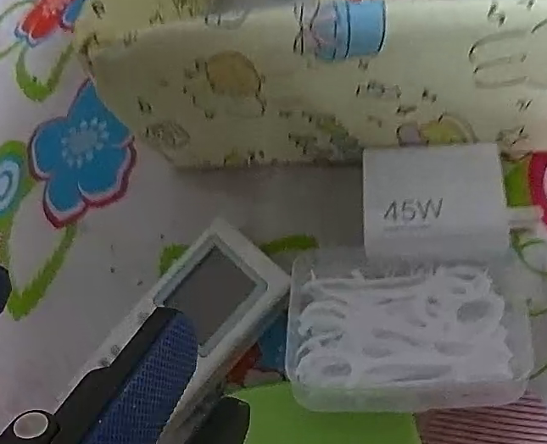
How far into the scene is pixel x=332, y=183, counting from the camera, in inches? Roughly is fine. 9 inches
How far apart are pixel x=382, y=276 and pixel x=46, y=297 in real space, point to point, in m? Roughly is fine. 0.17 meters
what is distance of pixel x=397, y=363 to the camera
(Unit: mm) 174 millimeters
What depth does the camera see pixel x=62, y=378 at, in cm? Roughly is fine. 23 centimeters
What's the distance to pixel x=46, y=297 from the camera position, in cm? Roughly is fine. 25 centimeters
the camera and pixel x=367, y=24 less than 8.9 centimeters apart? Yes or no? No
